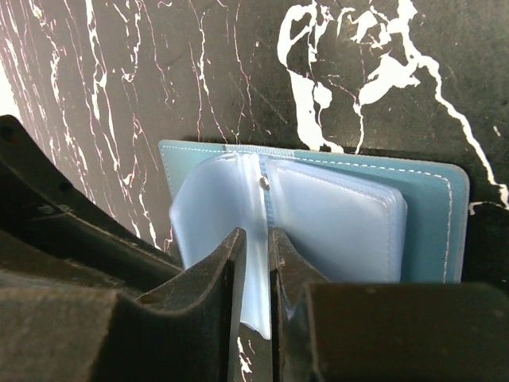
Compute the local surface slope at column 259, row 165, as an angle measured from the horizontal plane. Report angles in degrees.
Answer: Roughly 6°
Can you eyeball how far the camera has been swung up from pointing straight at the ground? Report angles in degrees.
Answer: Roughly 52°
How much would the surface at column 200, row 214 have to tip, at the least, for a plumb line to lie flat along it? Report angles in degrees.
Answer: Roughly 55°
